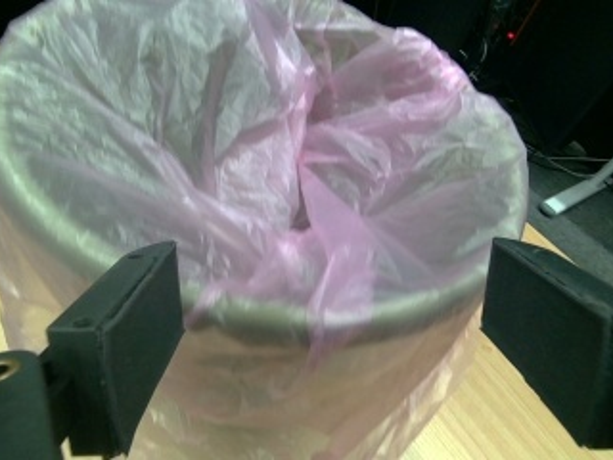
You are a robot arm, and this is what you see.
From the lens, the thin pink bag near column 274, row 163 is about 0.196 metres away.
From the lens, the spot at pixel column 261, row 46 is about 0.199 metres away.
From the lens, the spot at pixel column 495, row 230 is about 0.161 metres away.
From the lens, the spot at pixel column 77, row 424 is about 0.064 metres away.
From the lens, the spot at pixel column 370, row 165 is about 0.210 metres away.
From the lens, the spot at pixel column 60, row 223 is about 0.127 metres away.
